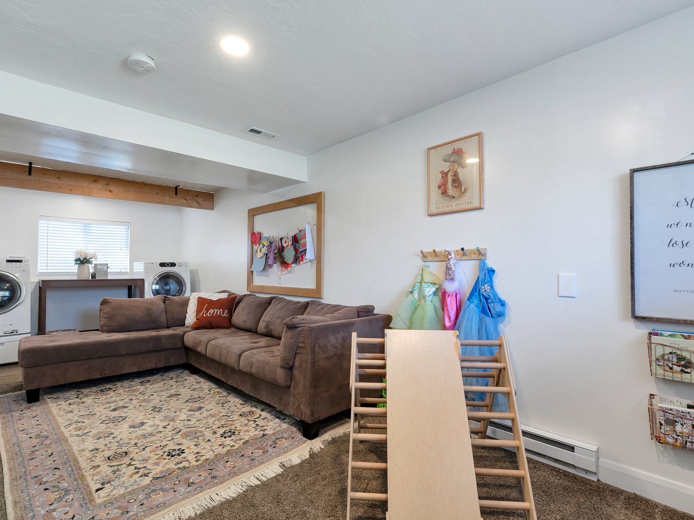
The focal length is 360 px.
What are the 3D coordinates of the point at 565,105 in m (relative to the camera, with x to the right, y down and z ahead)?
(1.33, -0.94, 2.20)

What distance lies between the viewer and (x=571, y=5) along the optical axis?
1.79 m

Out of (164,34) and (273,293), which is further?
(273,293)

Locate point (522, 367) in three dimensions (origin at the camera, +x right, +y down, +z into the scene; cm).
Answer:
(114, 69, 232)

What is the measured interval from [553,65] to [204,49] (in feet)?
6.99

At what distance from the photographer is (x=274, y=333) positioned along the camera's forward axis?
11.9 ft

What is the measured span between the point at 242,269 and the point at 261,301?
1153 millimetres

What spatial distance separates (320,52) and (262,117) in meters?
1.05

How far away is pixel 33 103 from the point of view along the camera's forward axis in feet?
7.87

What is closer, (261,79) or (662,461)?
(662,461)

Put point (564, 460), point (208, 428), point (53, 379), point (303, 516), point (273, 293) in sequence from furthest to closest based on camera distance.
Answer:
point (273, 293)
point (53, 379)
point (208, 428)
point (564, 460)
point (303, 516)

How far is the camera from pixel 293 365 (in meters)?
2.55

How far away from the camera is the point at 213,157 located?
3303mm

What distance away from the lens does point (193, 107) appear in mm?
2817

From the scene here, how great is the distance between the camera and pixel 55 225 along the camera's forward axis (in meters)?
5.20

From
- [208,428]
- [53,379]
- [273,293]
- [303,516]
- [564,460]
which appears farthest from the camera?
[273,293]

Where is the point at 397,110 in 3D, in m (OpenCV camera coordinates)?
(0.41, -1.22, 2.93)

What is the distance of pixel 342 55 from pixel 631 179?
1760 mm

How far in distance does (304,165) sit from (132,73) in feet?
6.48

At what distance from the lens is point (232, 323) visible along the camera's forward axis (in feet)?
14.0

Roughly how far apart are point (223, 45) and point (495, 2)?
4.80 feet

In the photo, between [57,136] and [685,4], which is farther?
[57,136]

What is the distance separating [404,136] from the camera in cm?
307
